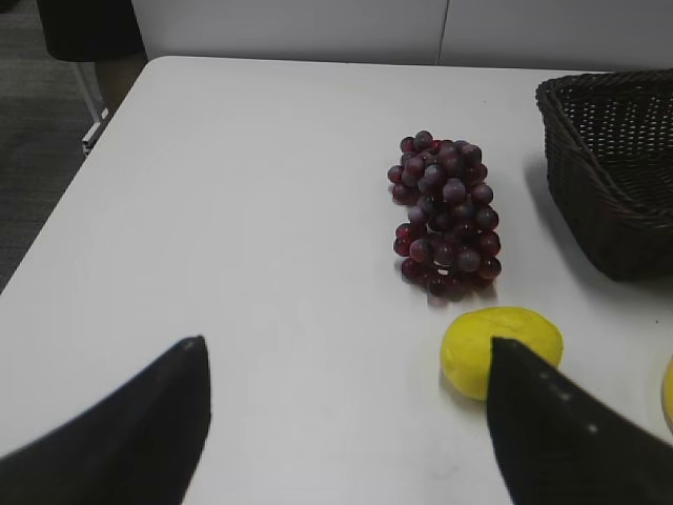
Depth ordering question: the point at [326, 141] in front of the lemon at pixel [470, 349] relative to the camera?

no

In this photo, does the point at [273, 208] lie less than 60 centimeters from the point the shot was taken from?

yes

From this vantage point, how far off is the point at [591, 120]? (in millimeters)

496 millimeters

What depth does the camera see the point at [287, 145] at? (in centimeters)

52.8 centimeters

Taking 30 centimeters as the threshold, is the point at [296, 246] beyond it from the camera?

yes

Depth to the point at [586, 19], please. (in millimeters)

621 millimeters

